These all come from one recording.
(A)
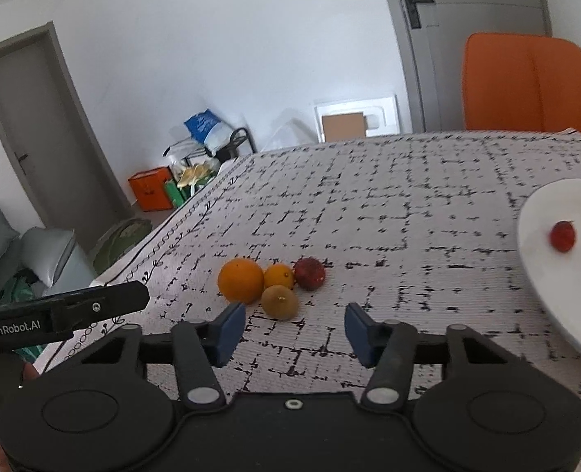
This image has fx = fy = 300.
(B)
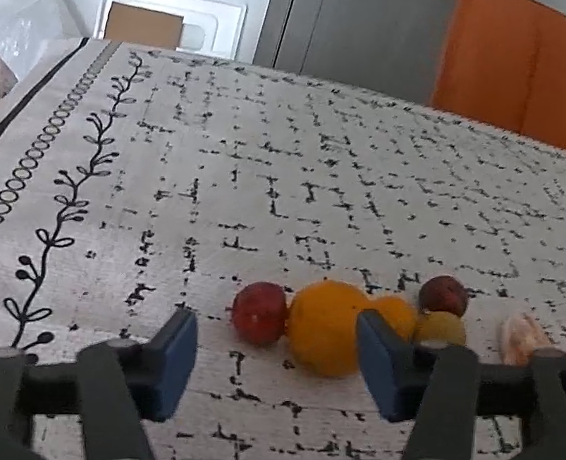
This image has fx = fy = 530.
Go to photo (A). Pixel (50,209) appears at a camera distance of 1.94 meters.
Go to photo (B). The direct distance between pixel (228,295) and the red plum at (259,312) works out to 0.03 meters.
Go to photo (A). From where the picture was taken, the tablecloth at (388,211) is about 0.29 meters away.
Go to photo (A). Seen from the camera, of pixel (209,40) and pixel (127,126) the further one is pixel (127,126).
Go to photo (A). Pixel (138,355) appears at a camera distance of 0.07 meters.
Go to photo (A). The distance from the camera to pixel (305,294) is 0.24 meters.
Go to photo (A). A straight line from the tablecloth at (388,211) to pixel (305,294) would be 0.12 meters long.
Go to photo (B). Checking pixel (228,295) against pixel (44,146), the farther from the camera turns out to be pixel (44,146).
